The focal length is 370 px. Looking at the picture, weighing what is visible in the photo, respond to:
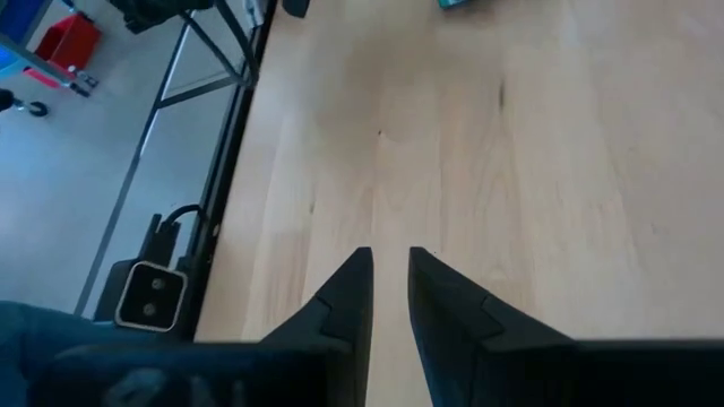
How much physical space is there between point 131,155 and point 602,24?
6.337 ft

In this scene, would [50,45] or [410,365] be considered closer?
[410,365]

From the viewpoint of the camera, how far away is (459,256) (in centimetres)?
20.9

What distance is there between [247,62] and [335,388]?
40.6cm

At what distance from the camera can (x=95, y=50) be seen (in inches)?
93.01

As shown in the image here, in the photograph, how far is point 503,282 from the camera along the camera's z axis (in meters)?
0.192

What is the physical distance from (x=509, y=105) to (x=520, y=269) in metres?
0.107

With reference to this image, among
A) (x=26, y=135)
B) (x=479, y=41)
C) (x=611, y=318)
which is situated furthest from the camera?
(x=26, y=135)

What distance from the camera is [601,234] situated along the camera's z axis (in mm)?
182

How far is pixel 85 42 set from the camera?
2.127m

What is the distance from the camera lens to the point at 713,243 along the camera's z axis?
0.528 feet

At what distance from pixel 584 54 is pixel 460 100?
0.256 ft

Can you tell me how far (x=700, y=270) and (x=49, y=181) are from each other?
2.539 metres

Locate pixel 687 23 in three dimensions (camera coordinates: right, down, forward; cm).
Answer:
(18.6, -10.1, 20.7)

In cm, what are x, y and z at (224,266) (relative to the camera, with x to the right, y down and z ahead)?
(-10.7, 5.1, 28.9)

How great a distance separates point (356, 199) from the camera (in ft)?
0.845

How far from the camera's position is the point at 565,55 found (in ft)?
0.763

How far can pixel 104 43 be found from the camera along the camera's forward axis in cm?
238.6

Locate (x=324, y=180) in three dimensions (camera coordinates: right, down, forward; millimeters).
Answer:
(-27, -16, 279)

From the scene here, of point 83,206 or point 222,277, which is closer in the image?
point 222,277

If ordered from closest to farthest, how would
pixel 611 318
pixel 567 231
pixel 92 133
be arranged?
pixel 611 318 < pixel 567 231 < pixel 92 133

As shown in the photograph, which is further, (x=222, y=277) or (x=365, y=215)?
(x=222, y=277)

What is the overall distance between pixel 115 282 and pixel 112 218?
161.3cm
